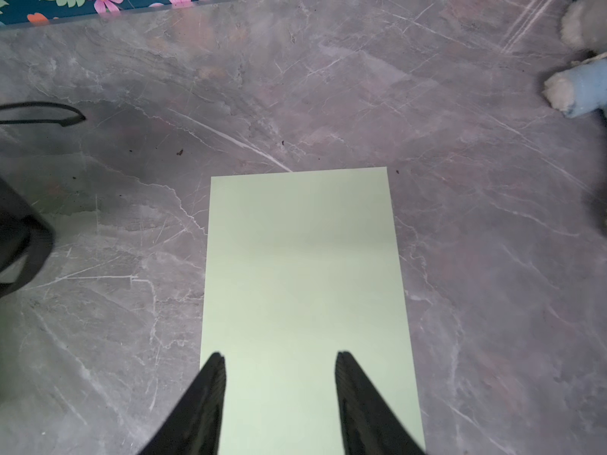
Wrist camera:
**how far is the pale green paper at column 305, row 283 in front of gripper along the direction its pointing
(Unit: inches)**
approximately 6.0 in

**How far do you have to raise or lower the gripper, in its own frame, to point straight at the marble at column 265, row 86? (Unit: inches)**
3.4 in up

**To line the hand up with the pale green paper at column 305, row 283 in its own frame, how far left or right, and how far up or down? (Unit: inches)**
1.3 in right, then 3.5 in down

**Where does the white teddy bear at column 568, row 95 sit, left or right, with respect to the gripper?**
right

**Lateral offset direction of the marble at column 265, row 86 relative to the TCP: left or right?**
left

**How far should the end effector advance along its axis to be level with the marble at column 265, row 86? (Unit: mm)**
approximately 320 mm

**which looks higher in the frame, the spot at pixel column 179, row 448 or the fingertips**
the fingertips

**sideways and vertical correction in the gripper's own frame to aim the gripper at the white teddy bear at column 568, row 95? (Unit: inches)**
12.6 in right, then 3.1 in up

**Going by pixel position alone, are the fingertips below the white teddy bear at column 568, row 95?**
yep

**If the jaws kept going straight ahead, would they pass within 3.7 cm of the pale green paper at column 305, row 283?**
nope

